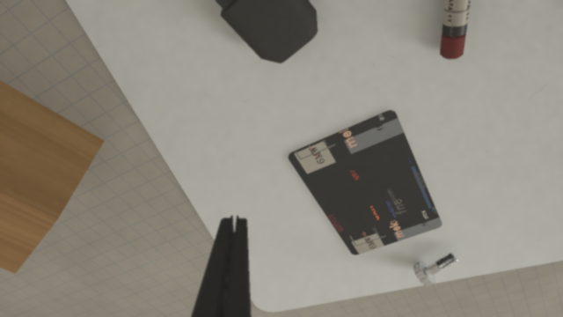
The lateral offset of the card at (368, 184) from the gripper fingertips is 6 cm to the right.
The TCP must translate sideways to align with the bolt at (429, 269), by 10 cm to the right.
Depth-wise, along the approach, the card at (368, 184) lies in front of the fingers by 8 cm.
From the fingertips, the distance to point (150, 232) comes to 14 cm.
Point (419, 34) is positioned to the gripper's right.
Measured from the fingertips, the plug at (272, 25) is 7 cm away.
The gap from the gripper tips to point (486, 7) is around 12 cm.
